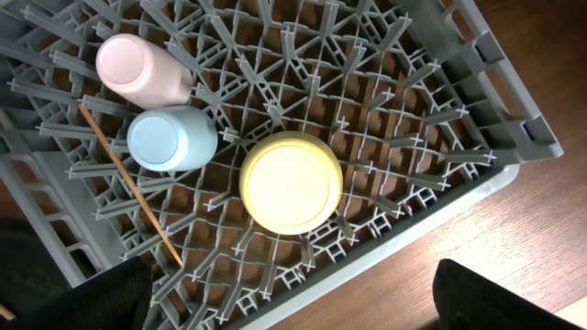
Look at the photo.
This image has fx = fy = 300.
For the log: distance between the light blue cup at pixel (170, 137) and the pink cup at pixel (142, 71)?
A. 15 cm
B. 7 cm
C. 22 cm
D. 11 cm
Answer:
B.
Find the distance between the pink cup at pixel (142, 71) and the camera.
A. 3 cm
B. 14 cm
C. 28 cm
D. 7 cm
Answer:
C.
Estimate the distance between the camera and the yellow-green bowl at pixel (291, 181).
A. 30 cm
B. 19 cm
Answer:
A.
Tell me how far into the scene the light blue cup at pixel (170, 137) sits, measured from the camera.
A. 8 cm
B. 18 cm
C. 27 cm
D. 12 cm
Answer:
C.
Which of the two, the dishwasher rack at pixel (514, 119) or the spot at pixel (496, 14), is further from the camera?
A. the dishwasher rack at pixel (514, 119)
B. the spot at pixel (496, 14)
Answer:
B.
